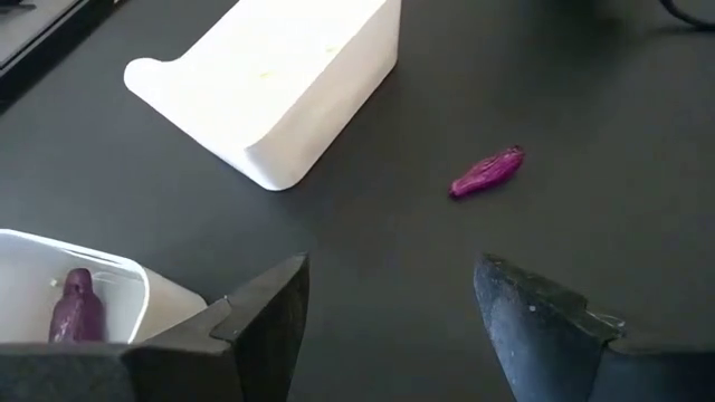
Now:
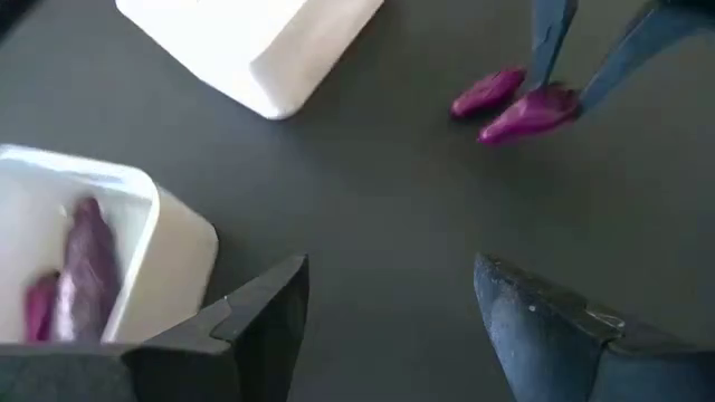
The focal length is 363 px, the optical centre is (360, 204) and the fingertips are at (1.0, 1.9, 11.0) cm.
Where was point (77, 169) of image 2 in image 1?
[70, 247]
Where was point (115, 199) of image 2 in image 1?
[107, 277]
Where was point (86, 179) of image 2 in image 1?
[80, 253]
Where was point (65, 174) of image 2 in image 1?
[59, 249]
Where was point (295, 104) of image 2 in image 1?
[295, 179]
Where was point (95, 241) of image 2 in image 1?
[84, 314]
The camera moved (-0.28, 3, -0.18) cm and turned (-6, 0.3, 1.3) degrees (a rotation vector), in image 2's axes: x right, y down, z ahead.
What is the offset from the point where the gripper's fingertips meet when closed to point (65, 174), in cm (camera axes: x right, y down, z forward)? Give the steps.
Match in image 1: (59, 249)
Lens distortion: small
With the camera's turn undone = (59, 249) rotated by (6, -0.3, -1.3) degrees = (59, 218)
Shift in y = 218 - 174 = 44 px
Pixels from centre = 218 - 204 = 14 px
Depth = (focal length · move down - pixels from centre · move ahead) / shift = (363 · 3 - 14 · (-0.18)) / 44 = (1089 - (-2.52)) / 44 = 1091.52 / 44 = 24.8 cm
Right of the camera ≈ -20.5 cm
Down from the camera ≈ -2.1 cm
Offset = (right, down, depth) - fingertips = (-20.5, -2.1, 24.8) - (1.0, 1.9, 11.0) = (-21.5, -4.0, 13.8) cm
Between the fingers? no
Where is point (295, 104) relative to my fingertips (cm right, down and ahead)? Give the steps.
Match in image 1: (295, 179)
Lens distortion: small
With the camera's turn undone = (295, 179) rotated by (6, -0.3, -1.3) degrees = (291, 142)
Shift in y = 142 - 104 = 38 px
Pixels from centre = 142 - 204 = -62 px
Depth = (focal length · move down - pixels from centre · move ahead) / shift = (363 · 3 - (-62) · (-0.18)) / 38 = (1089 - 11.16) / 38 = 1077.84 / 38 = 28.4 cm
Right of the camera = (x - centre x) · depth / focal length = (295 - 360) · 28.4 / 363 = -5.1 cm
Down from the camera = (y - centre y) · depth / focal length = (104 - 204) · 28.4 / 363 = -7.8 cm
Offset = (right, down, depth) - fingertips = (-5.1, -7.8, 28.4) - (1.0, 1.9, 11.0) = (-6.1, -9.7, 17.4) cm
Between the fingers? no
